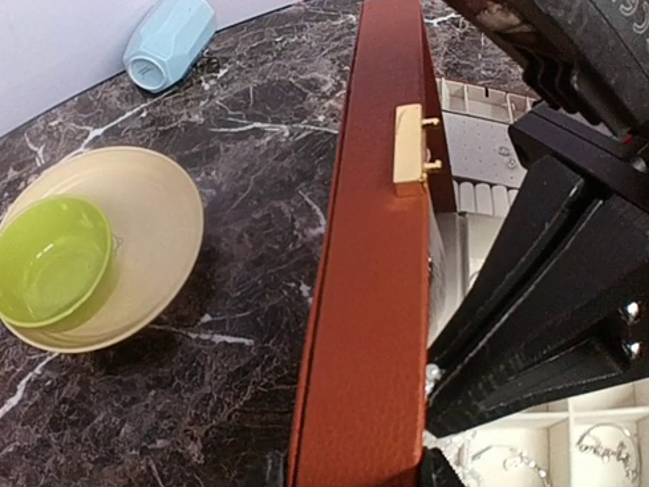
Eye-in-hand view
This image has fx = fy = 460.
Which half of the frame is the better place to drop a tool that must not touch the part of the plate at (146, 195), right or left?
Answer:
Right
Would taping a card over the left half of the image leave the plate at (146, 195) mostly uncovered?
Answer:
No
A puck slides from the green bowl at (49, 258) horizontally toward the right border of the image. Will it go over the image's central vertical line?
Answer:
Yes
